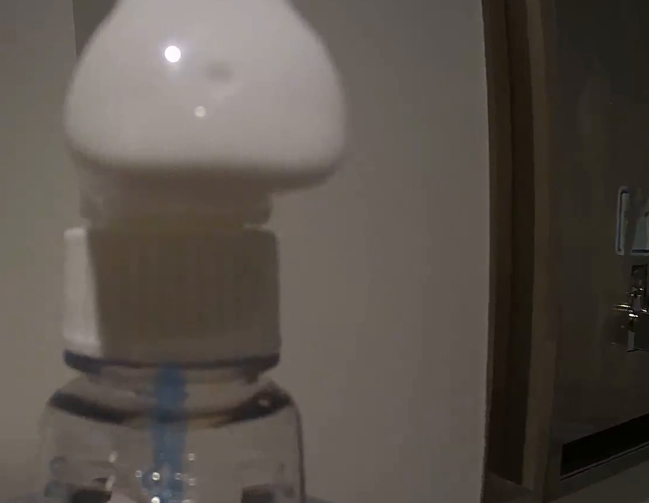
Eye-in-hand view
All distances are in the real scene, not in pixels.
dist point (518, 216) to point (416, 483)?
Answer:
0.239m
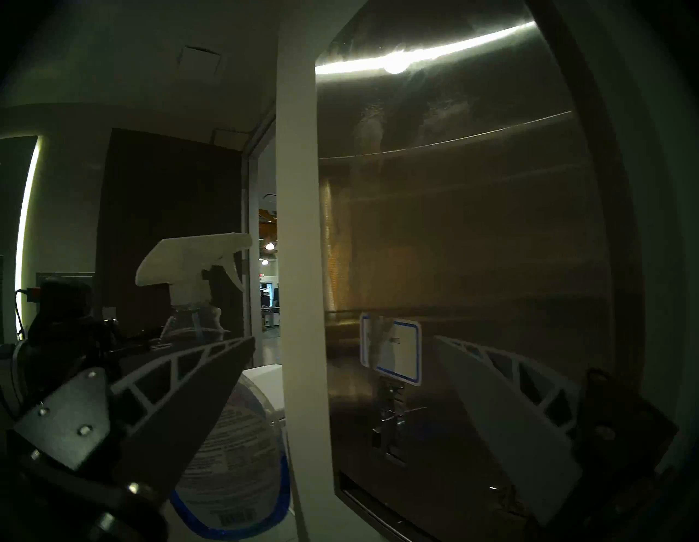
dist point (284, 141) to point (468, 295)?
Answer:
0.585m
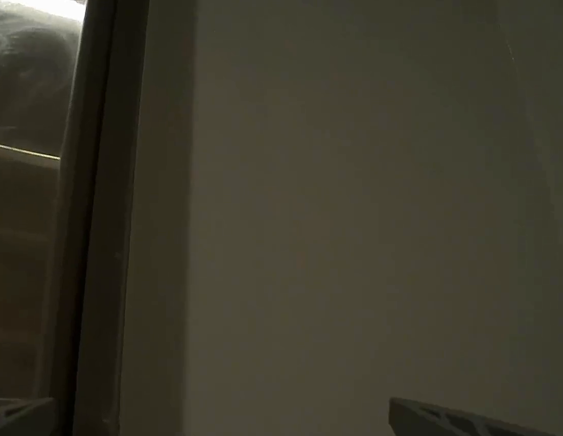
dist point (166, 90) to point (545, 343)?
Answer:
0.271m
